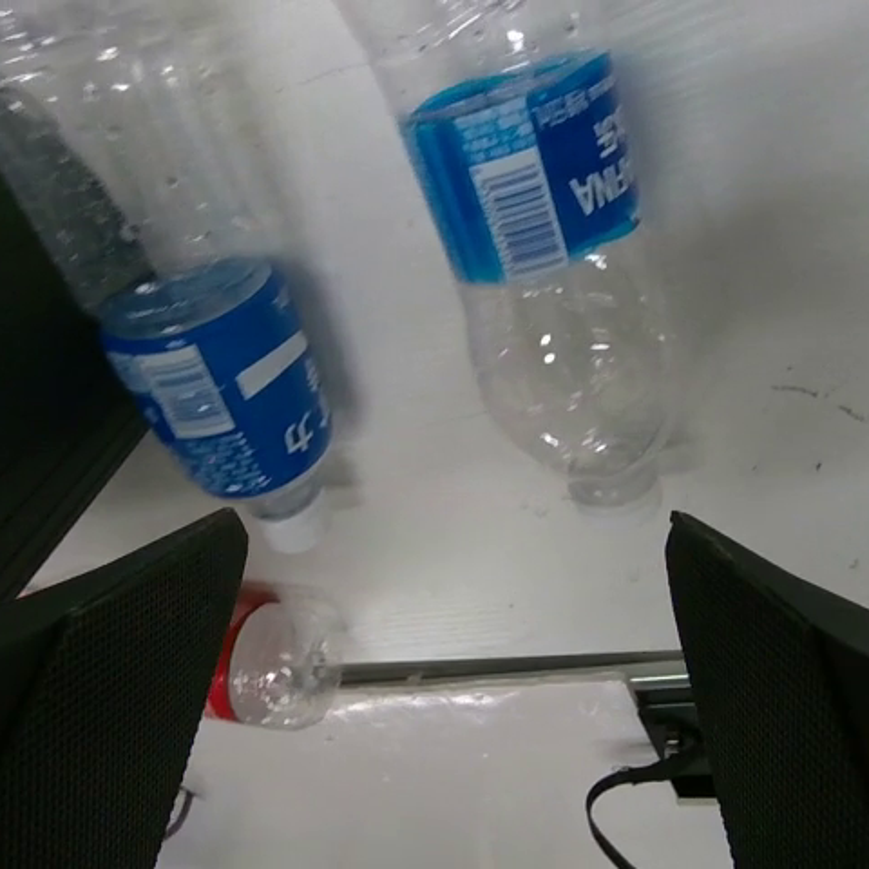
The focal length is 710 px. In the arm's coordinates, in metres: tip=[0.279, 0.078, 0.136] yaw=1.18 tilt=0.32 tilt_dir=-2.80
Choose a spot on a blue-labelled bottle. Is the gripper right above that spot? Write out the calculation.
Blue-labelled bottle: at (502, 91)
Spot straight below the gripper: (544, 286)
Error right in the image ≈ -0.008 m
Error up in the image ≈ 0.069 m
Image right, in the arm's axes = (cos(yaw), sin(yaw)) = (cos(1.18), sin(1.18)) = (0.381, 0.925)
Image up, in the arm's axes = (-sin(yaw), cos(yaw)) = (-0.925, 0.381)
Move = error right × image right + error up × image up = -0.008 × (0.381, 0.925) + 0.069 × (-0.925, 0.381) = (-0.067, 0.019) m
Goal = tip + move = (0.279, 0.078) + (-0.067, 0.019) = (0.212, 0.097) m
Length of the move = √((-0.067)² + 0.019²) = 0.070 m
Lined up (within 0.02 m)? 0.070 ≥ 0.02, so no
